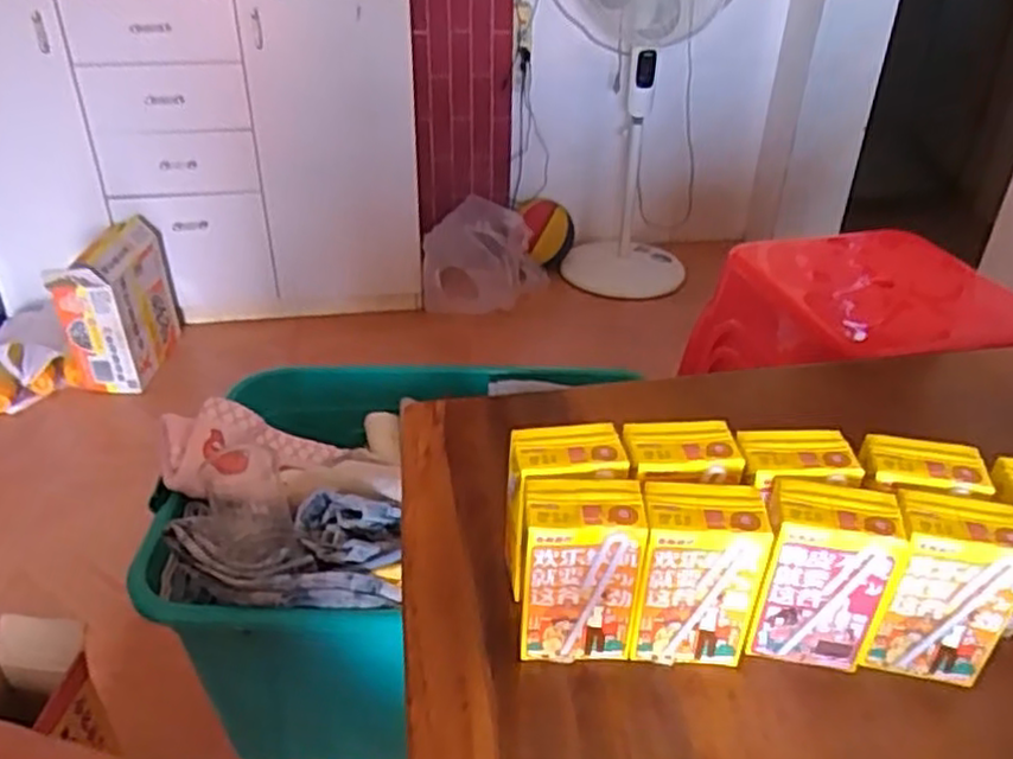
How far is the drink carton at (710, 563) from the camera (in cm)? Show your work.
Edge pixels: (702, 484), (702, 664)
True span ≈ 10.0 cm
Span in the image = 664 − 484 = 180 px
Focal length ≈ 800 px
Distance from the camera = focal length × true span / span in the image = 800 × 10.0 / 180 = 44.4 cm
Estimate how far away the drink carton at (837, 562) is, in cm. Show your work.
Edge pixels: (845, 486), (816, 666)
True span ≈ 10.3 cm
Span in the image = √((845 − 816)² + (666 − 486)²) = 182 px
Distance from the camera = focal length × true span / span in the image = 800 × 10.3 / 182 = 45.3 cm
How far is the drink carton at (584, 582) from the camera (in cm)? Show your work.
Edge pixels: (602, 480), (602, 659)
True span ≈ 10.1 cm
Span in the image = 659 − 480 = 179 px
Distance from the camera = focal length × true span / span in the image = 800 × 10.1 / 179 = 45.1 cm
